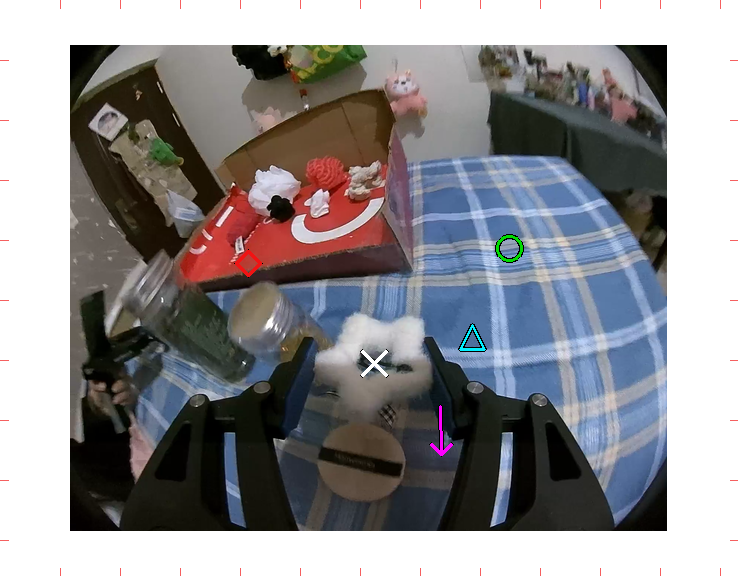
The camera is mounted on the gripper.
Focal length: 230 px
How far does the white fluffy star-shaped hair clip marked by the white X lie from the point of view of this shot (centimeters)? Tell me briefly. It's about 11.4 centimeters away.
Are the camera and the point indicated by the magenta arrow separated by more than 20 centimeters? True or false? False.
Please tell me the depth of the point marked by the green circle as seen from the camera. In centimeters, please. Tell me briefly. About 17.7 centimeters.
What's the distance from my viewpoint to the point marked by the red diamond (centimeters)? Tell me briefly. It's roughly 30.0 centimeters from the lens.
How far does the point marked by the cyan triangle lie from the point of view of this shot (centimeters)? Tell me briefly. 14.2 centimeters from the camera.
